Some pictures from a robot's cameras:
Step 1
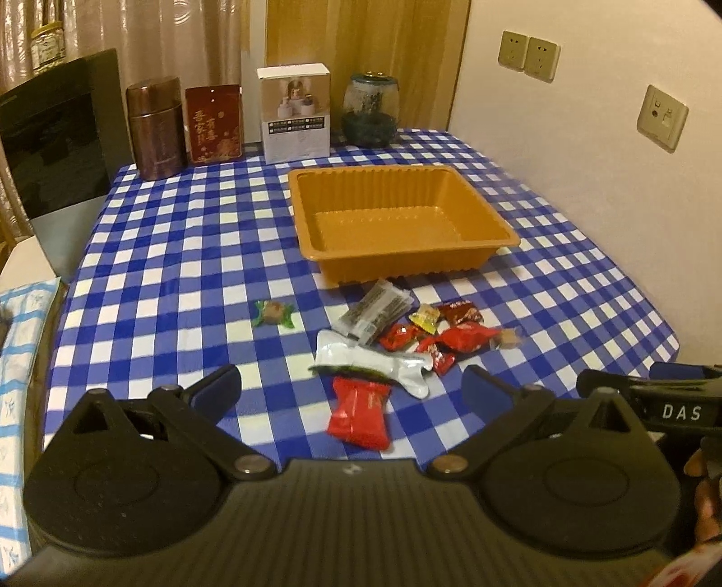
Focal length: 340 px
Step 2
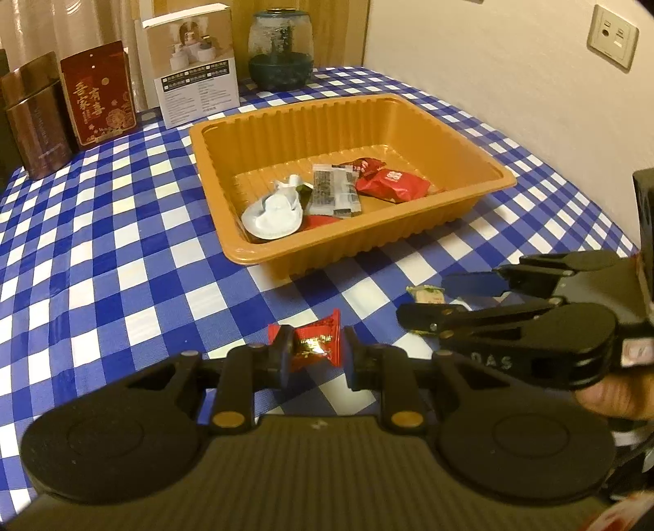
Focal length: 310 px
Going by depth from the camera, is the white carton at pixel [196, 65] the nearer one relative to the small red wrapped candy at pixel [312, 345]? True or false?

False

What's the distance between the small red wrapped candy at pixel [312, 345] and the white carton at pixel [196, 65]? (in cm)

44.5cm

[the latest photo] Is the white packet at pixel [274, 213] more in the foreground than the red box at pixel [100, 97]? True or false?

True

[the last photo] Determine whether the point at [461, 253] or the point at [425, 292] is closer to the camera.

It looks like the point at [425, 292] is nearer.

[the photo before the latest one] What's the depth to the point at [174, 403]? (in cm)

Approximately 8.0cm.

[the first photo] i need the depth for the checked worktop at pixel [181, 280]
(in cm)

38.0cm or so.

